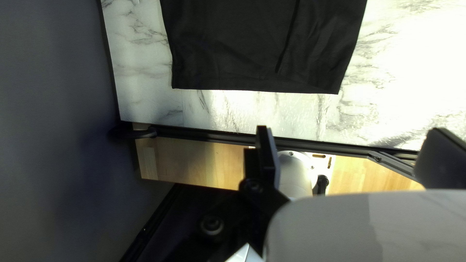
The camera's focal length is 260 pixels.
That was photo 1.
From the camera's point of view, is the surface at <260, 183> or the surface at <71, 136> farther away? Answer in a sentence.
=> For the surface at <71, 136> versus the surface at <260, 183>, the deeper object is the surface at <71, 136>.
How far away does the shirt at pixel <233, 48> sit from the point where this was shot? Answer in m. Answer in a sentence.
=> The shirt at pixel <233, 48> appears at a camera distance of 0.506 m.
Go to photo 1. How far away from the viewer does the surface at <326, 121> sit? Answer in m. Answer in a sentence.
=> The range from the camera to the surface at <326, 121> is 0.532 m.
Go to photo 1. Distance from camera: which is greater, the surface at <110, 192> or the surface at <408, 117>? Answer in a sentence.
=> Between the surface at <110, 192> and the surface at <408, 117>, the object deeper in the scene is the surface at <110, 192>.
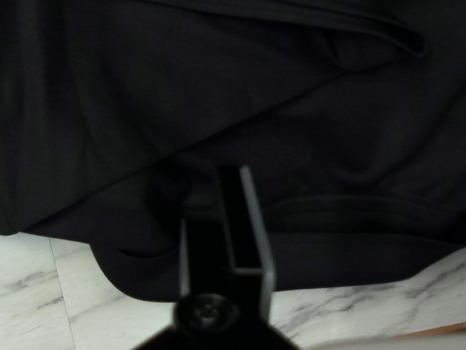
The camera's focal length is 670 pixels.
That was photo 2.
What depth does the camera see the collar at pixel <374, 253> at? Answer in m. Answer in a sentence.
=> In camera coordinates, the collar at pixel <374, 253> has a depth of 0.342 m.
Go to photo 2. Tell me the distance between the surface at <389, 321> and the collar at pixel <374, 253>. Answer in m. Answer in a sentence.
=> The direct distance between the surface at <389, 321> and the collar at pixel <374, 253> works out to 0.081 m.
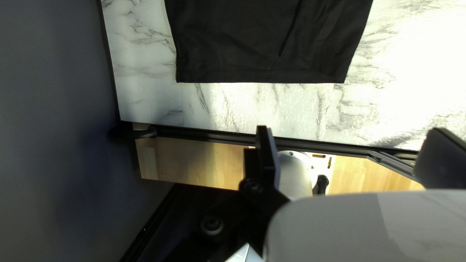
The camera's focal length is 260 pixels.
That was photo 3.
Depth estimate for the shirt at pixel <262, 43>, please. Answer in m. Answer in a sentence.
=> The shirt at pixel <262, 43> appears at a camera distance of 0.491 m.
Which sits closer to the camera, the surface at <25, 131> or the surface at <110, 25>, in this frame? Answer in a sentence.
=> In this photo, of the surface at <25, 131> and the surface at <110, 25>, the one closer to the camera is the surface at <25, 131>.
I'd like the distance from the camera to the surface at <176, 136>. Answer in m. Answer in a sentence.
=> In this image, the depth of the surface at <176, 136> is roughly 0.603 m.
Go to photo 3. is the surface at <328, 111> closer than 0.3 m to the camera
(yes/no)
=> no
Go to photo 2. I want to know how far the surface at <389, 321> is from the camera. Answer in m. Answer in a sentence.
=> Along the camera's viewing axis, the surface at <389, 321> is 0.405 m out.
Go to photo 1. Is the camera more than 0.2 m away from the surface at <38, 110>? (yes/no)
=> yes
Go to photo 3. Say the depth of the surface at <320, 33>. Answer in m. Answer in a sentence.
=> The photo places the surface at <320, 33> at a depth of 0.464 m.
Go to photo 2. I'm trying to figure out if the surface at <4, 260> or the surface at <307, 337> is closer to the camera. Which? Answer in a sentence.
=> The nearer to the camera, of the surface at <4, 260> and the surface at <307, 337>, is the surface at <4, 260>.
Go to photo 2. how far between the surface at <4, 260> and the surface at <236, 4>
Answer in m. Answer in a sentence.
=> The Euclidean distance from the surface at <4, 260> to the surface at <236, 4> measures 0.170 m.
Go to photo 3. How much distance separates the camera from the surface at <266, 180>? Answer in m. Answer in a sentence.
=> The surface at <266, 180> sits 0.106 m from the camera.
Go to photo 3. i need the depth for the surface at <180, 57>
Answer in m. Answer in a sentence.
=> The camera sees the surface at <180, 57> at a depth of 0.526 m.
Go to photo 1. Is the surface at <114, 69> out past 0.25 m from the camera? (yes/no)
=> yes
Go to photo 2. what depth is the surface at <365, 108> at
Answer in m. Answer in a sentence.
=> The z-distance from the camera to the surface at <365, 108> is 0.333 m.
